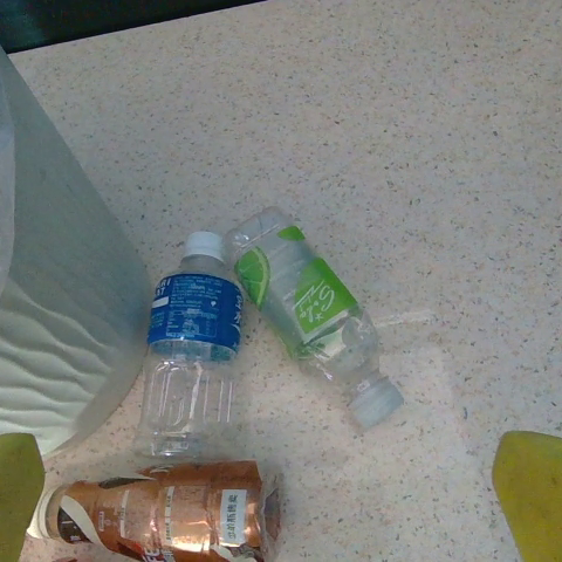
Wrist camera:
Q: Would pushing the small blue bottle at (190, 340) to the right, as seen from the camera, move it toward the green bottle at (305, 300)?
A: yes
B: no
A: A
Q: If the green bottle at (305, 300) is dragged toward the small blue bottle at (190, 340), which side of the green bottle at (305, 300) trails, left or right?
A: right
B: left
A: A
